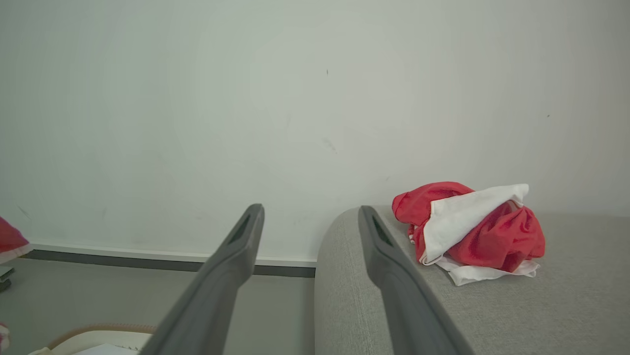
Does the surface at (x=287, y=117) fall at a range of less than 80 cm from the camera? yes
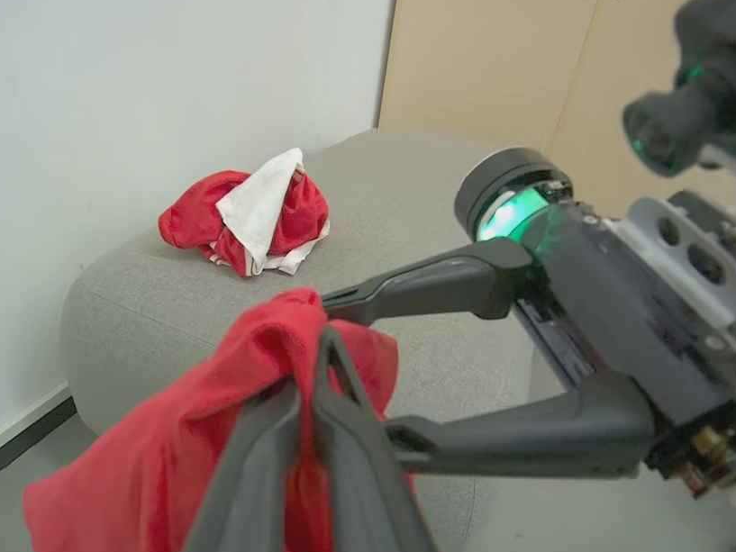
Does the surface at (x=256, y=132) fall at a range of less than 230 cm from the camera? yes
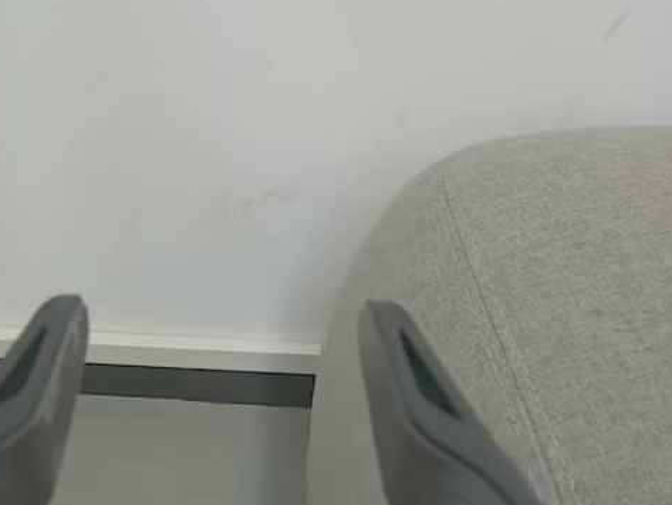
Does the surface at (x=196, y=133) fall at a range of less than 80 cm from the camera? yes
